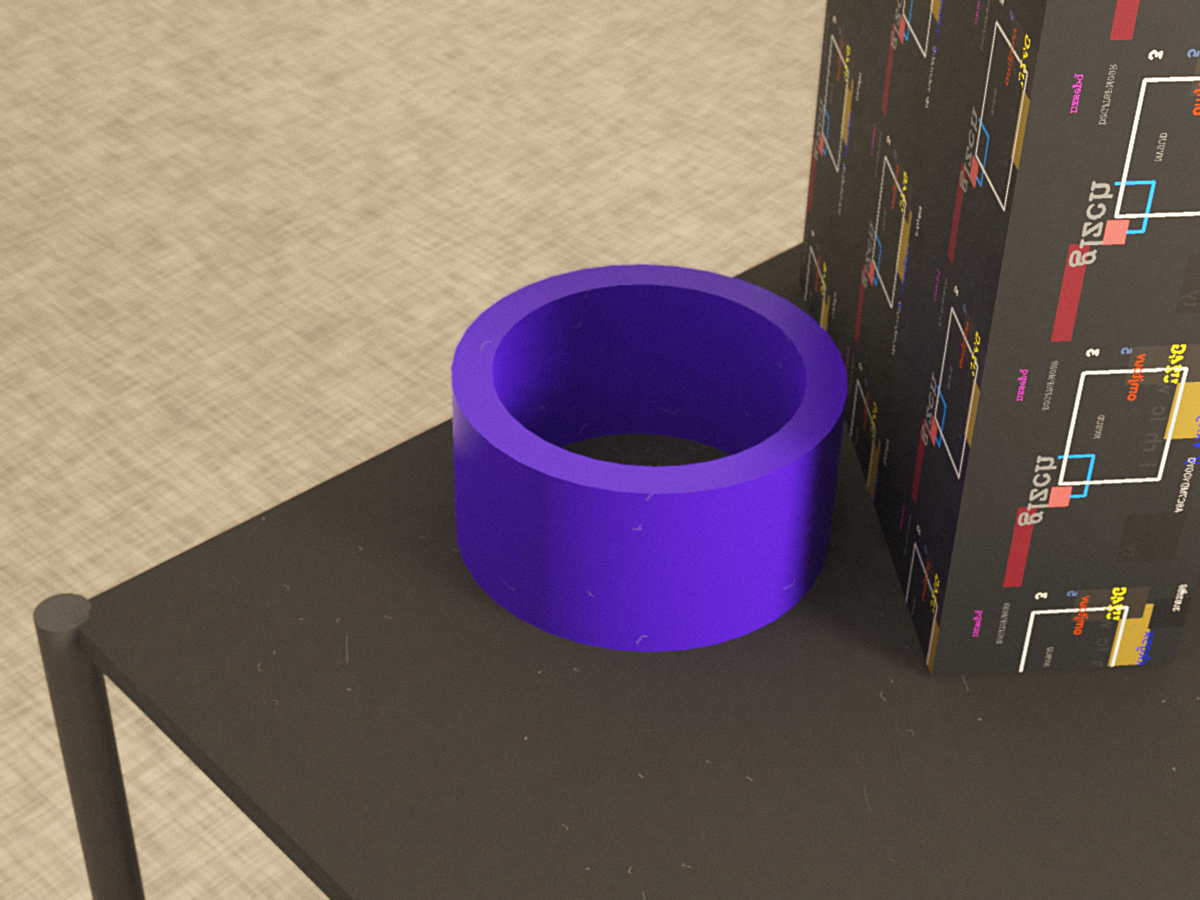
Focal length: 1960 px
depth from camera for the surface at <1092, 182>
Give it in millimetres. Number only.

379

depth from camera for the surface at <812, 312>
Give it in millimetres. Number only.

574

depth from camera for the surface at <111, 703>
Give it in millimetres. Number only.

883

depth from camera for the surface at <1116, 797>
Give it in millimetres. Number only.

430

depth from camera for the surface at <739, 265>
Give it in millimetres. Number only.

1188

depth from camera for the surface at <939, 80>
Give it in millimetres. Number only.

427

